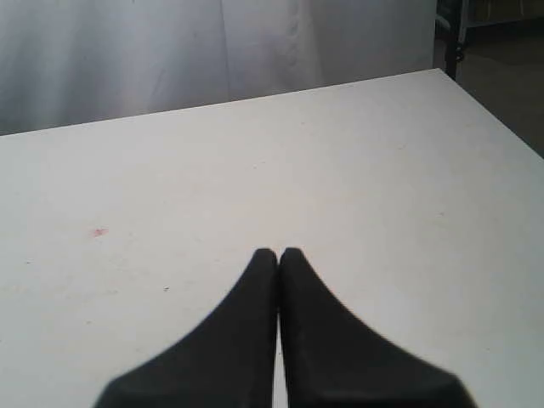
Depth reading at pixel (414, 229)? Tell me briefly.

Approximately 0.388 metres.

What depth would a depth sensor at the camera report for pixel (147, 203)? Tell me briefly.

0.477 metres or so.

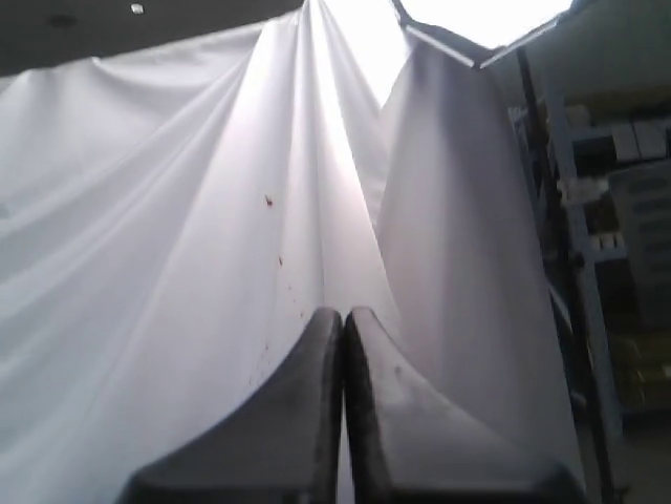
Depth reading at pixel (242, 116)? Tell me briefly.

Approximately 0.792 metres.

What depth would a depth sensor at the camera report for pixel (475, 234)? Tell me briefly.

0.769 metres or so.

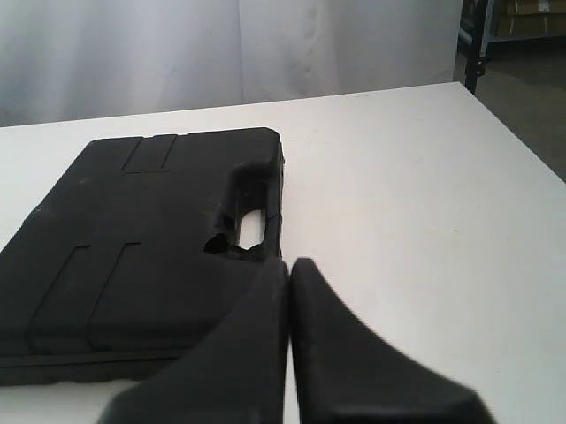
Depth reading at pixel (370, 308)? Tell me briefly.

Approximately 0.340 metres.

What depth would a depth sensor at the camera report for pixel (481, 248)? Tell me briefly.

0.384 metres or so.

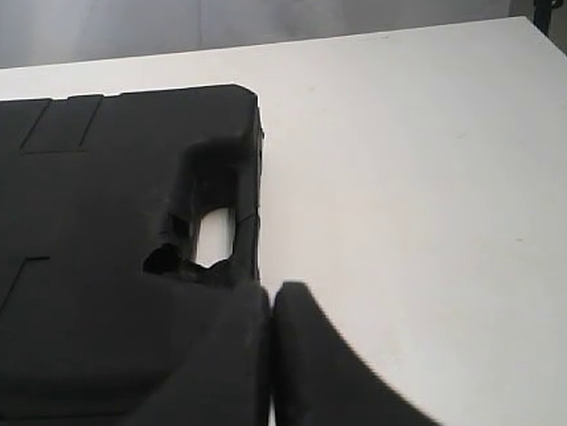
Depth reading at pixel (12, 199)? Tell me briefly.

Approximately 0.372 metres.

What depth would a depth sensor at the camera report for pixel (113, 7)? Tell me briefly.

0.803 metres or so.

